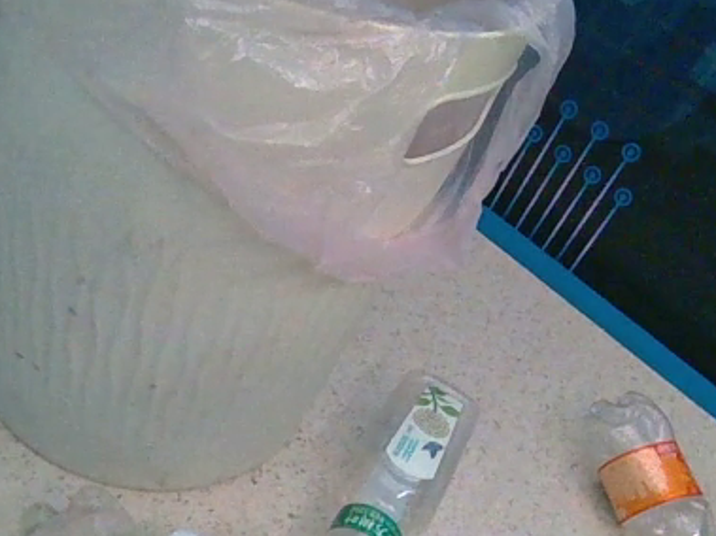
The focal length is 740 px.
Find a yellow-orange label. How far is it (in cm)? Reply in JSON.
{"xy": [652, 474], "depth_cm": 50.0}
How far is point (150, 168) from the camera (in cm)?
25.5
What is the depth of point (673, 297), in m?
0.703
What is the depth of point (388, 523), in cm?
40.3
